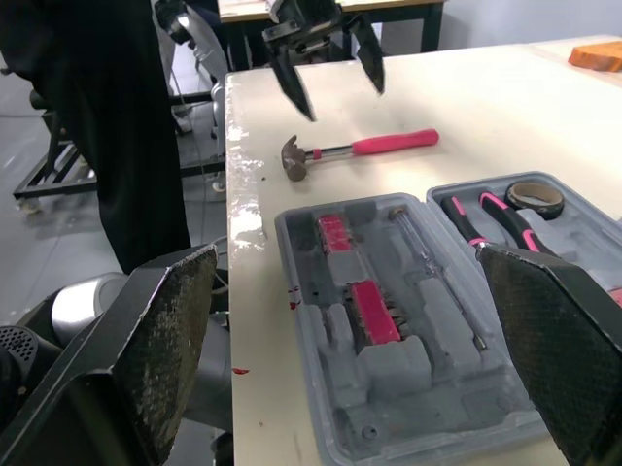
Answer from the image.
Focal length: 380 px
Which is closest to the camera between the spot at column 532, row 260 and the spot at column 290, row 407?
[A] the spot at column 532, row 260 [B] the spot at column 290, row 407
[A] the spot at column 532, row 260
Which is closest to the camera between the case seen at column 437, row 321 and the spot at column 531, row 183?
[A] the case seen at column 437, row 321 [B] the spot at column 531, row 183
[A] the case seen at column 437, row 321
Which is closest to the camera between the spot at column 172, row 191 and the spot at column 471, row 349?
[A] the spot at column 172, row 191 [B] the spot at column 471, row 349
[B] the spot at column 471, row 349
